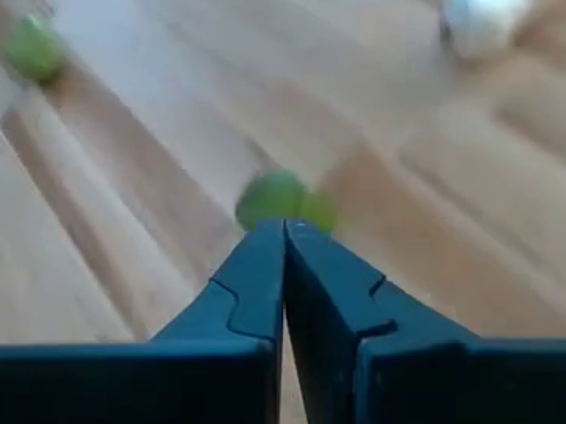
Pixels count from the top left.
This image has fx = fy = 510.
Which way would a fan aimed from the garlic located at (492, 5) at the green fruit located at (36, 52) push the air, left or right as seen by the camera?
Left

After rotating this photo by 180 degrees, is the garlic to the left or right of the green fruit located at (36, 52)?
Left

When painting this scene from back to front, would the garlic be painted before the green fruit located at (36, 52)?
No

